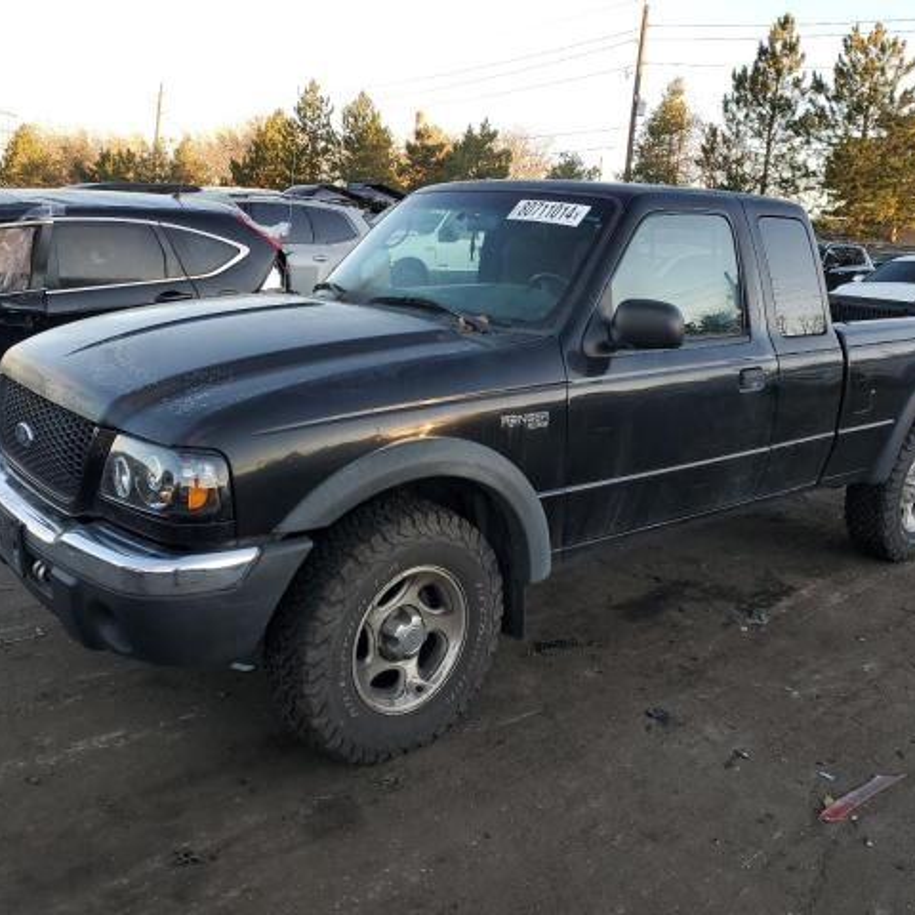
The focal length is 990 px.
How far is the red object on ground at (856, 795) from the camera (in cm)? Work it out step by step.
Opposite edges: (820, 820), (903, 775)
True span ≈ 30.5 cm
Apparent span = √((903 − 820)² + (820 − 775)²) = 94 px
Distance from the camera = focal length × true span ÷ apparent span = 990 × 30.5 ÷ 94 = 321.2 cm
